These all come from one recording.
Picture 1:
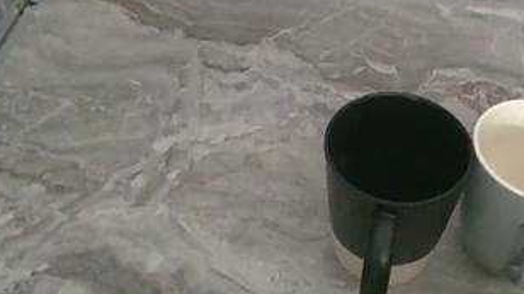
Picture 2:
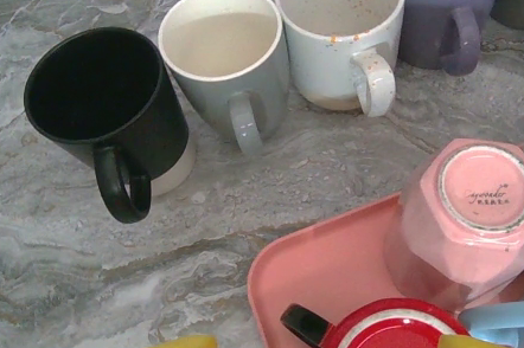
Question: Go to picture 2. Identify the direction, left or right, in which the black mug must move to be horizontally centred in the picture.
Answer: Right

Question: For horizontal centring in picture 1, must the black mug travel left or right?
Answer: Left

